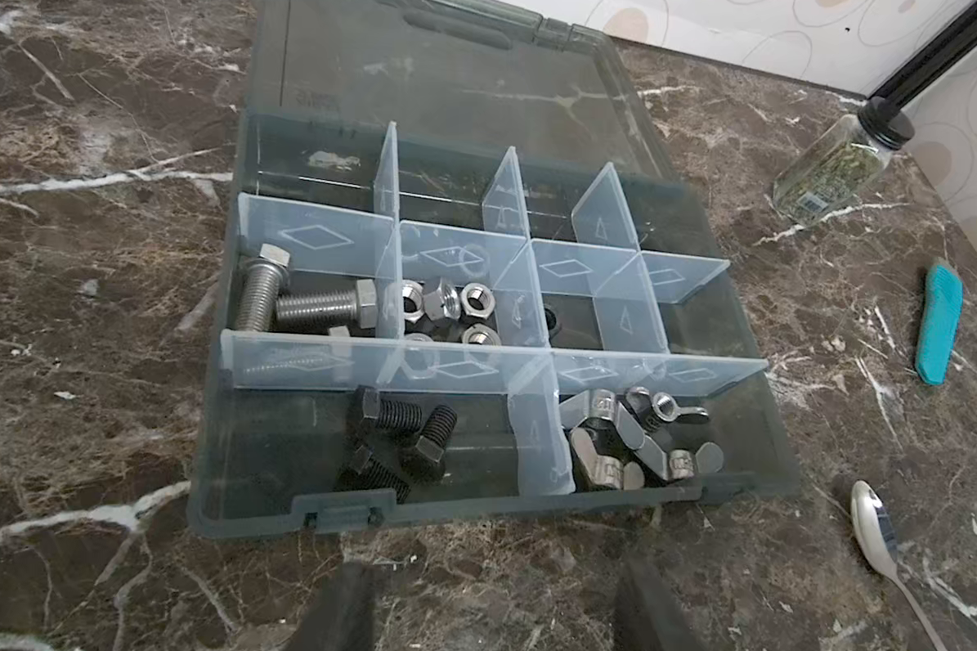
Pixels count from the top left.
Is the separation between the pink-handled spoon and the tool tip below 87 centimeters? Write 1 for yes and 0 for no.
1

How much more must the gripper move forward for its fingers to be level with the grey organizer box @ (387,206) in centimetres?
22.2 centimeters

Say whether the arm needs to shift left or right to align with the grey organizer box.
Left

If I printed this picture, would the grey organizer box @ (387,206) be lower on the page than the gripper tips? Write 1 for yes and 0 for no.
0

